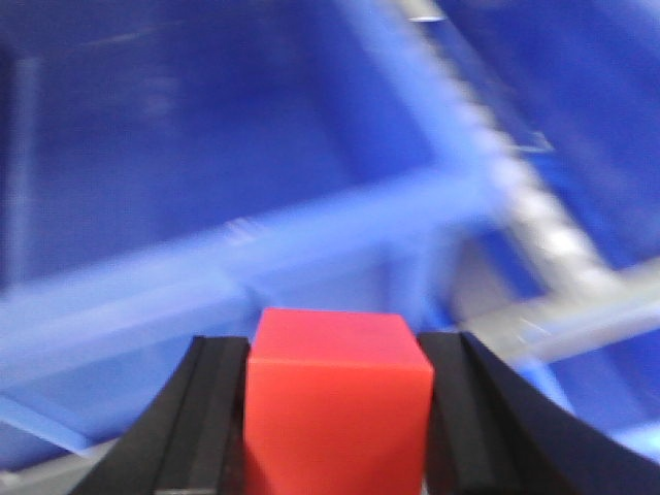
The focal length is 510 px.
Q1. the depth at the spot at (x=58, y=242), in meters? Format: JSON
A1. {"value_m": 0.430}

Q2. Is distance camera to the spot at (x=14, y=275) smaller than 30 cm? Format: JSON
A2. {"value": false}

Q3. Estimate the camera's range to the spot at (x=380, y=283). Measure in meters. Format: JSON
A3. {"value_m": 0.271}

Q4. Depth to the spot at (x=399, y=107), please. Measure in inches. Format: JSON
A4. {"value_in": 11.6}

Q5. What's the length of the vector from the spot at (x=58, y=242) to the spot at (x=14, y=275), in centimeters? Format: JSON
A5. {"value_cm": 4.0}

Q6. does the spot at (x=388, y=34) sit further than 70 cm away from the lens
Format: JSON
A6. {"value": false}

